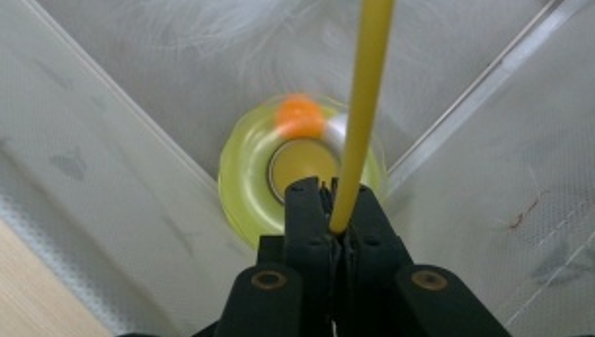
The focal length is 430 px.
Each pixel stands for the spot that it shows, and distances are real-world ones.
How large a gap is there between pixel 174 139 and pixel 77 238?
18.3 centimetres

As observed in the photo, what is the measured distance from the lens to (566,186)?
125mm

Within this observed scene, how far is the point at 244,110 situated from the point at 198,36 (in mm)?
54

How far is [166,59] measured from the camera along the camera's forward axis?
0.27 meters

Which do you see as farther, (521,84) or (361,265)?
(521,84)

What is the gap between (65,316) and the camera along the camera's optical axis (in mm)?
271

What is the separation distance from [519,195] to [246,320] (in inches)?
4.53

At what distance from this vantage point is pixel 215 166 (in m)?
0.27

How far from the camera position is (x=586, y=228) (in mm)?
104

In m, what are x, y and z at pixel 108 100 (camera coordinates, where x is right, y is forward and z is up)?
(-0.111, 0.247, 0.040)

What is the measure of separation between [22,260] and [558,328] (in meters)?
0.30

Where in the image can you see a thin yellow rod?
(367, 80)

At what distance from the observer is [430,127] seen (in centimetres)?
26.6

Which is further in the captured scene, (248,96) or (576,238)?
(248,96)

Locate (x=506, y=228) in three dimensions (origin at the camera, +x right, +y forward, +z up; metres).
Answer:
(0.065, 0.133, -0.019)

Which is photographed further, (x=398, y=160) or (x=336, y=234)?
(x=398, y=160)

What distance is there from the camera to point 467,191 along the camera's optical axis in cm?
18.0

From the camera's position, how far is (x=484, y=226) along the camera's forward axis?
145mm
